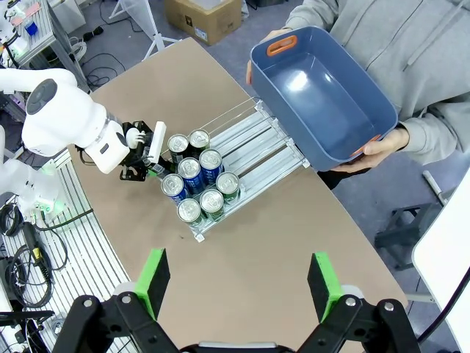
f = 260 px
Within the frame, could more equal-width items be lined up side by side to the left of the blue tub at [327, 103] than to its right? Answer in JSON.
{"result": "yes"}
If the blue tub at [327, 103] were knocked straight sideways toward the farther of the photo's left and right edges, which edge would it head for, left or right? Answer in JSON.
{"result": "left"}
